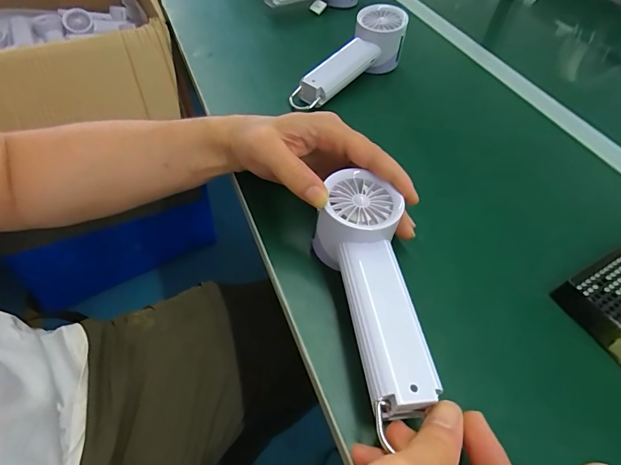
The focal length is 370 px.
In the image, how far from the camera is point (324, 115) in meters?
0.295

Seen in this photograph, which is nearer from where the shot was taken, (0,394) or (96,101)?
(0,394)

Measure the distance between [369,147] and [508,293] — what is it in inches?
6.69

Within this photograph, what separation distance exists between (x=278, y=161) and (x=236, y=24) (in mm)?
416

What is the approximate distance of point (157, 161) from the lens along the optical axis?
0.336m

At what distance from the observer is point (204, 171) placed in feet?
1.120

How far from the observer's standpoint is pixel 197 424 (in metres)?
0.380

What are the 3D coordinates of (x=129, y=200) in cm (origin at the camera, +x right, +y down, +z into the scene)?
(-17.8, -3.1, 35.3)

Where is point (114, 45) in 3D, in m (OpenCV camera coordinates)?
(-0.296, -0.282, 0.540)

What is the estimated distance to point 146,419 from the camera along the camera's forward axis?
367 millimetres

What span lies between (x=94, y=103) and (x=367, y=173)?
47.5 cm

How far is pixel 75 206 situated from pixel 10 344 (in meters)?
0.144

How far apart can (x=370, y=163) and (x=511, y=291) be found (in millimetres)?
163

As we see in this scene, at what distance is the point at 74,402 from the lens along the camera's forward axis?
1.104 ft

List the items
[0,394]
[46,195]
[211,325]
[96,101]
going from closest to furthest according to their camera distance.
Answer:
[0,394] → [46,195] → [211,325] → [96,101]

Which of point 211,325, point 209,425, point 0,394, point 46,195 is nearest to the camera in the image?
point 0,394

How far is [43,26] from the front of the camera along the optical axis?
814 mm

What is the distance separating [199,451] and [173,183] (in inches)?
10.49

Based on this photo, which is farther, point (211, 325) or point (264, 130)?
point (211, 325)

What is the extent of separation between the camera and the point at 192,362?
1.331 ft

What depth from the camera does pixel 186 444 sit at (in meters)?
0.367

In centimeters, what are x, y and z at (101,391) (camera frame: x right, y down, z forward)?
(-20.6, 15.6, 35.6)
